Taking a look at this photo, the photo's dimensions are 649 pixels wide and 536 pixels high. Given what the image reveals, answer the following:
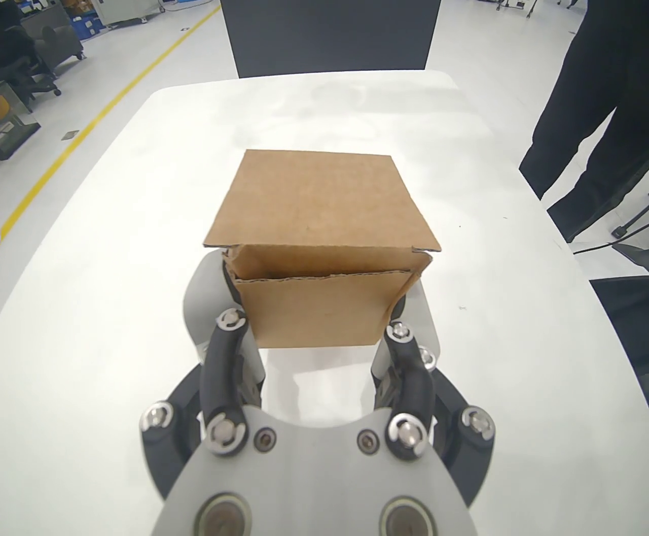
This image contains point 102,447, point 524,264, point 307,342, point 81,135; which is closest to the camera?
point 307,342

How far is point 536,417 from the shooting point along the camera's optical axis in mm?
159

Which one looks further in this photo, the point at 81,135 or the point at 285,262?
the point at 81,135

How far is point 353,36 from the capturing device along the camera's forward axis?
0.808 m

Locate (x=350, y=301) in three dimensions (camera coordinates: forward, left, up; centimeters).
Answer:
(11.4, -1.6, -1.4)

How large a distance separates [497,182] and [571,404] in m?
0.240

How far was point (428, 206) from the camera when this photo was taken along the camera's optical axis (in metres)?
0.268

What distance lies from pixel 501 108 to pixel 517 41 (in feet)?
6.524

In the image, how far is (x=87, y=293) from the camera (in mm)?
234

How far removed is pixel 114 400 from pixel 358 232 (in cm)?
23.0

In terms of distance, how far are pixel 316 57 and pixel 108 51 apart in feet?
13.812

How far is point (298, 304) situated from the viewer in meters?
0.112

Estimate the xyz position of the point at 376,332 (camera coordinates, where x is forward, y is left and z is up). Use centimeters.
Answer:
(14.0, -3.5, -3.5)

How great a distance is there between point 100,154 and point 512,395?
2.323 metres

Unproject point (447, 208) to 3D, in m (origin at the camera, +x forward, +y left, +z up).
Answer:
(0.264, -0.145, 0.069)

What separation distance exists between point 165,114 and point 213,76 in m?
2.403

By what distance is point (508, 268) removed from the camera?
0.221m

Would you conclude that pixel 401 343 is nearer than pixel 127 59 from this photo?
Yes

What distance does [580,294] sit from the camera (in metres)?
0.203

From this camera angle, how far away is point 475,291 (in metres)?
0.212

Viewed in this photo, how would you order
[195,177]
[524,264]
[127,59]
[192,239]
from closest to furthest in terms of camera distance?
[524,264]
[192,239]
[195,177]
[127,59]

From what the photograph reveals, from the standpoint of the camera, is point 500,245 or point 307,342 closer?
point 307,342

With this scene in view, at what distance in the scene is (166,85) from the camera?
211.0 cm
